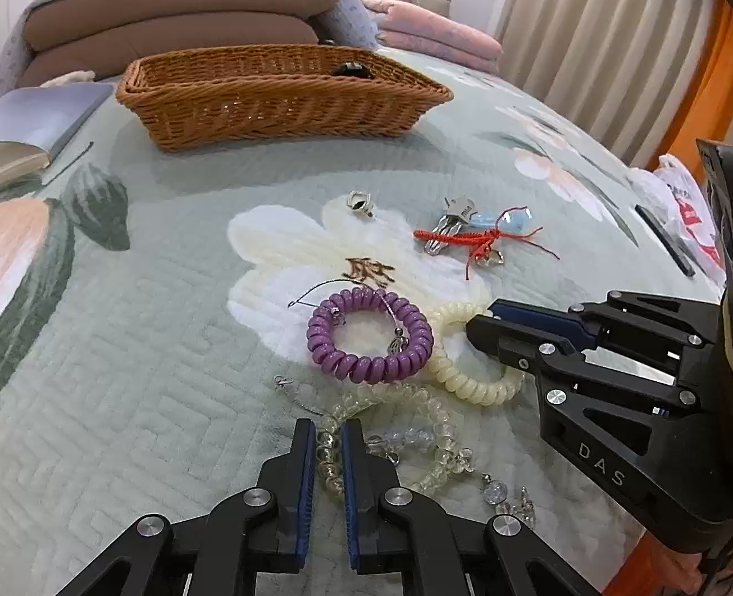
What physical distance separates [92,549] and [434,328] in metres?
0.171

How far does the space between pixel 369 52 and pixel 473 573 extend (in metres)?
0.482

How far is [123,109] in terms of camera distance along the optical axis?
0.289m

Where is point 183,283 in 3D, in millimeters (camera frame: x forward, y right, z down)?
(148, -86, -9)

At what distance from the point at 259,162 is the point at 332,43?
2.430 ft

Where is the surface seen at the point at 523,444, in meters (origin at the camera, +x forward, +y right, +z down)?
(0.136, 0.073, 0.064)

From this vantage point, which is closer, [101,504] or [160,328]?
[101,504]

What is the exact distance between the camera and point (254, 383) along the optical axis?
12.5 centimetres

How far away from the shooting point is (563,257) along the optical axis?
0.830 feet

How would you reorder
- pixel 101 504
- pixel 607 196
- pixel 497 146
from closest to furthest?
pixel 101 504 → pixel 497 146 → pixel 607 196

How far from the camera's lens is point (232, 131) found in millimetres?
240

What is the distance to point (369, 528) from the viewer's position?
0.067 metres

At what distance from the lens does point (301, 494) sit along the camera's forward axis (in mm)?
76

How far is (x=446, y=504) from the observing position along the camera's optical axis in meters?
0.112

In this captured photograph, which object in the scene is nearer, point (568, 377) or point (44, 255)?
point (568, 377)

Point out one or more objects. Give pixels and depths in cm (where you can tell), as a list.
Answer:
- bed quilt [114, 405]: 10.2 cm
- purple spiral hair tie [370, 335]
- clear beaded bracelet [395, 438]

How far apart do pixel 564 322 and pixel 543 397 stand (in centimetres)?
5.1

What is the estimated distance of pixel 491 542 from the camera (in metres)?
0.058
